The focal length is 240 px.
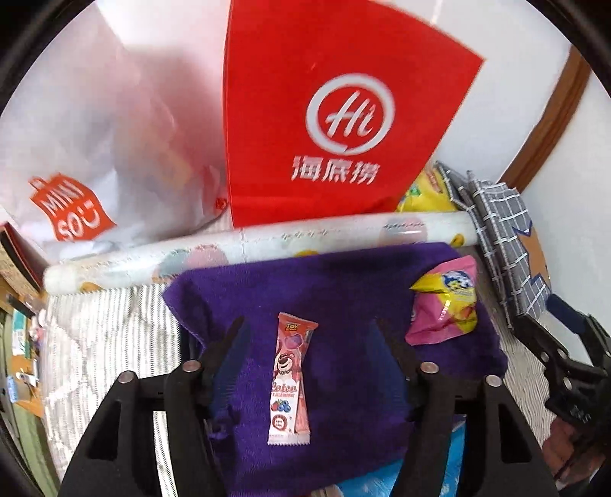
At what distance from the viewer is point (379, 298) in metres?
0.25

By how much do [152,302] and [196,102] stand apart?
0.24m

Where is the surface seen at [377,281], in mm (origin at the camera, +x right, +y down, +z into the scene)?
(77, 24, 264)

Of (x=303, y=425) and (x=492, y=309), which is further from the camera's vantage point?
(x=492, y=309)

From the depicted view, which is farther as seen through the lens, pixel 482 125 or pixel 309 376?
pixel 482 125

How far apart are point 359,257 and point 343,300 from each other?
0.05 meters

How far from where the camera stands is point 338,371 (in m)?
0.20

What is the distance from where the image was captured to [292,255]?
9.02 inches

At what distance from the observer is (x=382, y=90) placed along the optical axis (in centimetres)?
15.9

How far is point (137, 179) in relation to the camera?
0.15m

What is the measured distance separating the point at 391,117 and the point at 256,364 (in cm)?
26.3

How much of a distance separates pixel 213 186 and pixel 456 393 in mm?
308

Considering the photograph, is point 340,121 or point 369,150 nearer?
point 340,121

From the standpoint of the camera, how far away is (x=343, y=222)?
251 millimetres

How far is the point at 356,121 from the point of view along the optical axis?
18.8 cm

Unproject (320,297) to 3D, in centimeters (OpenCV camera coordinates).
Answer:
(1.0, 3.8, 24.2)

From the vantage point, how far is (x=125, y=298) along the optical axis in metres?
0.20
